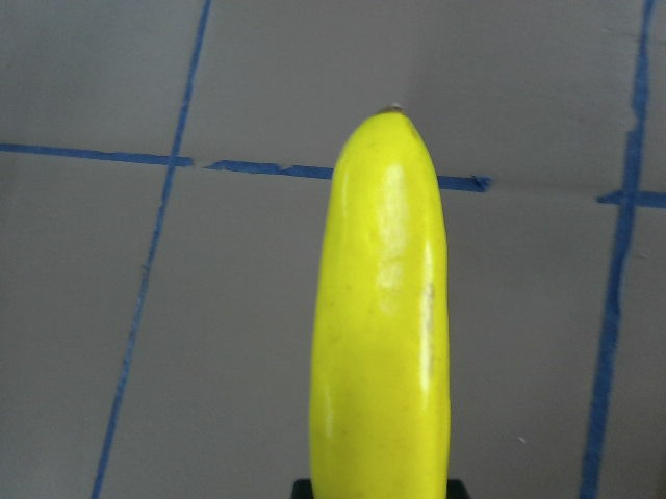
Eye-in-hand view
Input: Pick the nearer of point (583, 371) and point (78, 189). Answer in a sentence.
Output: Of point (583, 371) and point (78, 189), the one in front from the camera's view is point (583, 371).
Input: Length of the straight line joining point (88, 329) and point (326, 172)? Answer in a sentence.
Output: The distance from point (88, 329) to point (326, 172) is 0.300 m.
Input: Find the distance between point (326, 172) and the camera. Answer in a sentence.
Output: The range from the camera to point (326, 172) is 0.412 m.
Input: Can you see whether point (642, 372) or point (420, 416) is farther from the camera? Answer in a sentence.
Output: Of the pair point (642, 372) and point (420, 416), the one farther out is point (642, 372).
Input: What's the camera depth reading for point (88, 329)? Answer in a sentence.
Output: The estimated depth of point (88, 329) from the camera is 0.497 m.
